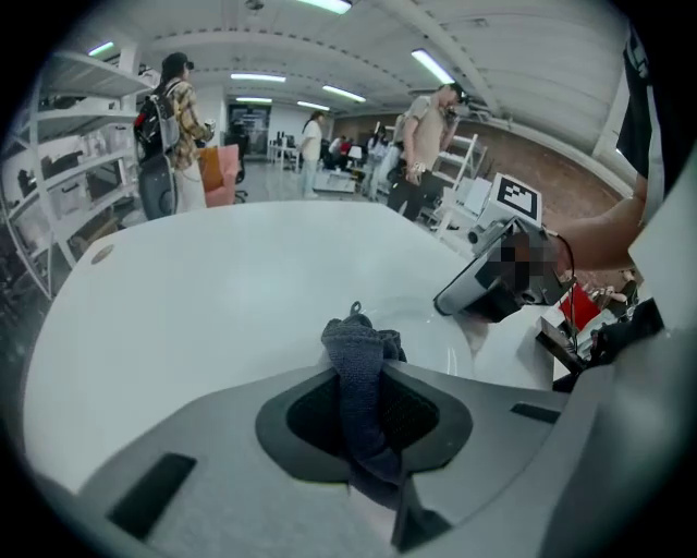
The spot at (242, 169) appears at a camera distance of 196 centimeters.
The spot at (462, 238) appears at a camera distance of 141 centimeters.
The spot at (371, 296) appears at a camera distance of 21 centimeters.
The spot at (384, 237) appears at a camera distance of 35 centimeters.
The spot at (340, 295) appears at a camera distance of 20 centimeters.
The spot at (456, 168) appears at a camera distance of 301 centimeters.
